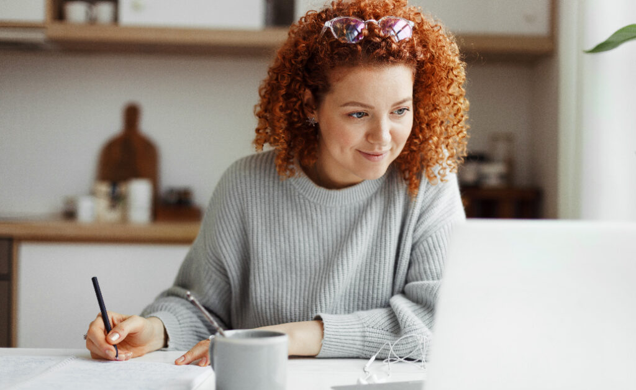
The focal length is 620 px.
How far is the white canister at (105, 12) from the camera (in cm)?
260.9
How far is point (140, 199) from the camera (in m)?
2.697
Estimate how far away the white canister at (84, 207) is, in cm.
267.0
